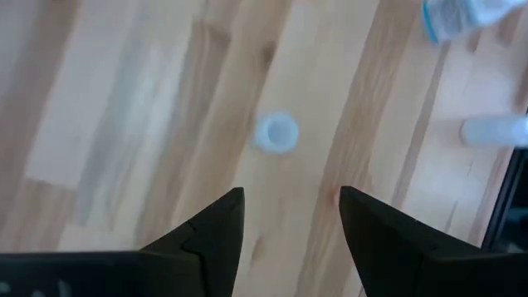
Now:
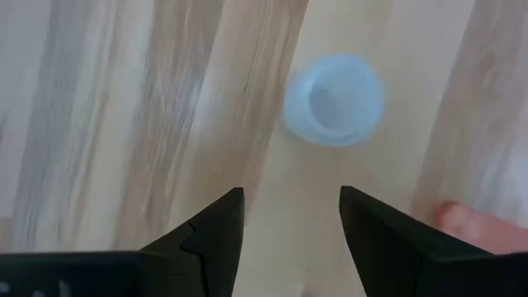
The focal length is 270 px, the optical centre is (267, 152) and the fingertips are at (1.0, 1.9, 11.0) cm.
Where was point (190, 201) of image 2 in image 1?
[195, 185]
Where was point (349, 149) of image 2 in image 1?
[286, 155]
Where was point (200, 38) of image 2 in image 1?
[207, 89]
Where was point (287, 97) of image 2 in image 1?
[256, 128]
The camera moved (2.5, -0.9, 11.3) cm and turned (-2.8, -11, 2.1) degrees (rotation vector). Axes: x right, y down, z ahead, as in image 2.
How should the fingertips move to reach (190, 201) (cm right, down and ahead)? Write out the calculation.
Same point in image 1: (195, 185)
Lens distortion: small
Corrected for the turn = (195, 185) rotated by (2.8, 11, -2.1) degrees = (250, 172)
Parallax in x = 250 - 190 = 60 px
Pixels from centre = 250 - 267 = -17 px
Depth = (focal length × move right - pixels from centre × move ahead) / parallax = (270 × 2.5 - (-17) × 11.3) / 60 = (675 - (-192.1)) / 60 = 867.1 / 60 = 14.5 cm
Right of the camera = (x - centre x) × depth / focal length = (190 - 267) × 14.5 / 270 = -4.1 cm
Down from the camera = (y - centre y) × depth / focal length = (201 - 152) × 14.5 / 270 = 2.6 cm
Offset = (right, down, depth) - fingertips = (-4.1, 2.6, 14.5) - (1.0, 1.9, 11.0) = (-5.1, 0.7, 3.5) cm
If I closed now, would that point be between the fingertips? no
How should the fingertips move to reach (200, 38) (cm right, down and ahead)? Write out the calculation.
Same point in image 1: (207, 89)
Lens distortion: small
Corrected for the turn = (207, 89) rotated by (2.8, 11, -2.1) degrees = (257, 78)
Parallax in x = 257 - 200 = 57 px
Pixels from centre = 257 - 267 = -10 px
Depth = (focal length × move right - pixels from centre × move ahead) / parallax = (270 × 2.5 - (-10) × 11.3) / 57 = (675 - (-113)) / 57 = 788 / 57 = 13.8 cm
Right of the camera = (x - centre x) × depth / focal length = (200 - 267) × 13.8 / 270 = -3.4 cm
Down from the camera = (y - centre y) × depth / focal length = (38 - 152) × 13.8 / 270 = -5.8 cm
Offset = (right, down, depth) - fingertips = (-3.4, -5.8, 13.8) - (1.0, 1.9, 11.0) = (-4.4, -7.7, 2.8) cm
If I closed now, would that point be between the fingertips? no
